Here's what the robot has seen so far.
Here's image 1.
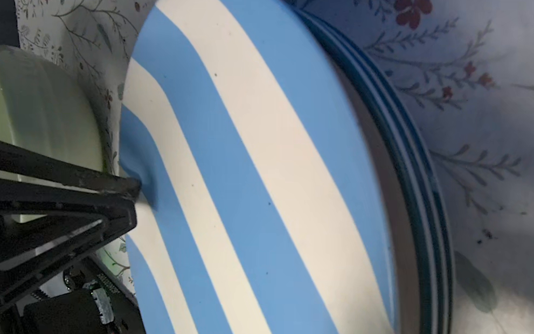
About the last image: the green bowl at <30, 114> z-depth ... 12.1 inches.
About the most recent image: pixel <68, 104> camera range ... 13.1 inches.
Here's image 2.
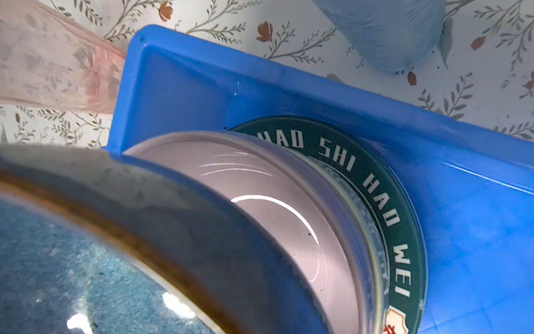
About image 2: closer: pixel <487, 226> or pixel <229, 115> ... Pixel <487, 226>.
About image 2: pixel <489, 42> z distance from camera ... 9.3 inches.
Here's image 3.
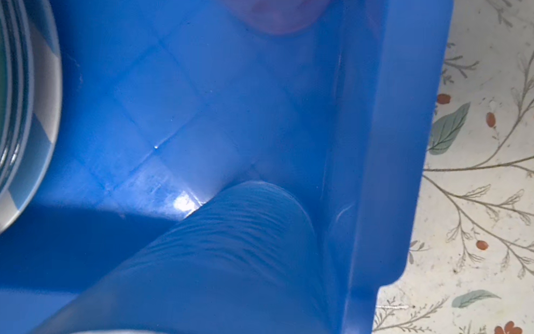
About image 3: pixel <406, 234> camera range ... 4.3 inches.
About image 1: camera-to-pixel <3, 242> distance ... 8.0 inches.
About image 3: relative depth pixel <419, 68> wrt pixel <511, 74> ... -3.3 inches.
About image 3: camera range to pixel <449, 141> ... 7.7 inches.
